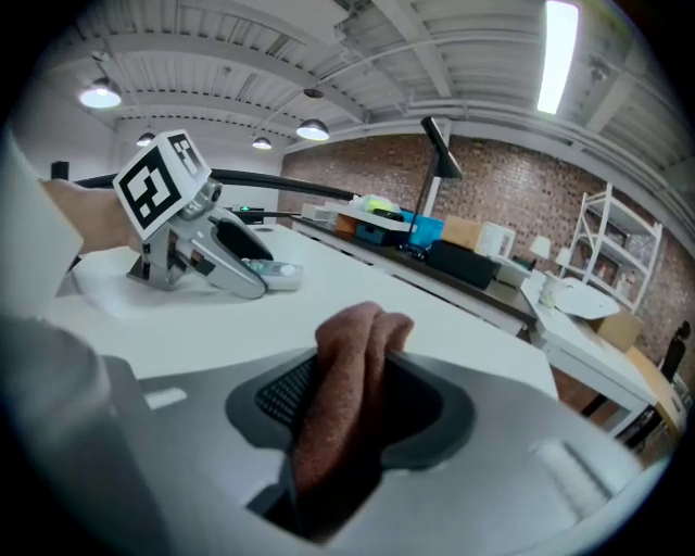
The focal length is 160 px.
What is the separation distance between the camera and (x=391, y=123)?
229.6 cm

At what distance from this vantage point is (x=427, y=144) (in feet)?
7.080

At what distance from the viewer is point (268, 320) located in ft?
0.489

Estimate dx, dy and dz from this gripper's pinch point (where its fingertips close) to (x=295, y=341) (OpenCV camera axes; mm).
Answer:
(-41, 9, 28)

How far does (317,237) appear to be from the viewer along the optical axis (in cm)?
83.0

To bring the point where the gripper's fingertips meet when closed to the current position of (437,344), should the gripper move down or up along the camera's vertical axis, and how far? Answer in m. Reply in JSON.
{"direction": "down", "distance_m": 0.028}

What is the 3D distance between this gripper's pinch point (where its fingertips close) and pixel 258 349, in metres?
0.069

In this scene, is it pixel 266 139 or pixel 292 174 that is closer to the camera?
pixel 266 139

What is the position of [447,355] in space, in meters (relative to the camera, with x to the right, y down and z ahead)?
(0.103, 0.089, 0.146)

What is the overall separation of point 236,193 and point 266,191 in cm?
102.7

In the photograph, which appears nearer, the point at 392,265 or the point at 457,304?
the point at 457,304

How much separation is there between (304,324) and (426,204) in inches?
109.66

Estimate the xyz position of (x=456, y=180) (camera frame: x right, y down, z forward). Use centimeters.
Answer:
(158.7, -134.7, 199.6)

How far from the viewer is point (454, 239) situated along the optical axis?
45.5cm

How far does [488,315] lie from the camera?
0.363 m

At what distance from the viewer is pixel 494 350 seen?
0.156 m

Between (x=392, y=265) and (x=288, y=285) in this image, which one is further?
(x=392, y=265)

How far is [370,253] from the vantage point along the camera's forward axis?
61.0 cm

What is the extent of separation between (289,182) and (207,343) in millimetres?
1048

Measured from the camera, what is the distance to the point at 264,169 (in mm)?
4535

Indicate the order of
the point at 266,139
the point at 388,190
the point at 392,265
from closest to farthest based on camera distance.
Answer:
the point at 392,265 < the point at 388,190 < the point at 266,139

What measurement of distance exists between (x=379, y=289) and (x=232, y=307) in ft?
0.668

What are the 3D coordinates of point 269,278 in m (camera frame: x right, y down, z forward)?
(-0.095, 0.009, 0.184)

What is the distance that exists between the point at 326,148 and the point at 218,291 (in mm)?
4820

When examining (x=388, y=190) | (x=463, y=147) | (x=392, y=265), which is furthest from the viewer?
(x=388, y=190)

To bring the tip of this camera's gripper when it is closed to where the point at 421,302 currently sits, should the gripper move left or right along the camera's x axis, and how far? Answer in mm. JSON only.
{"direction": "right", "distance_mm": 120}

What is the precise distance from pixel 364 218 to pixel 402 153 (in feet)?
9.242
